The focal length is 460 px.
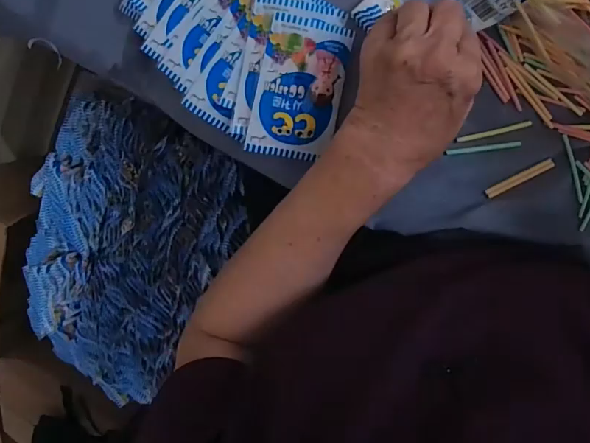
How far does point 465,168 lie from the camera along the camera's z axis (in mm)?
334

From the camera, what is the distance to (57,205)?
0.60m

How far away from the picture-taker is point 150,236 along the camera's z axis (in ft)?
1.98

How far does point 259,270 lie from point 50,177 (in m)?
0.43

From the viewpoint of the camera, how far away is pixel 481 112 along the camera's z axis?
325mm

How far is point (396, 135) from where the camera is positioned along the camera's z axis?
27.0 centimetres

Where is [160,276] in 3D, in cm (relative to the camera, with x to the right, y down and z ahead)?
(-18.6, 7.9, 60.6)

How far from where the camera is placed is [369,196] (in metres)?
0.29

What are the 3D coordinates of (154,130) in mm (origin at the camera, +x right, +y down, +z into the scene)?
(-186, -110, 564)

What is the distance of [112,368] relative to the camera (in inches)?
26.06

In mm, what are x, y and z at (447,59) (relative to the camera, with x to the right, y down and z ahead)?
(88, -94, 243)

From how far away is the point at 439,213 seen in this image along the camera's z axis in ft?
1.12

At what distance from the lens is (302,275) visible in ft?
1.03
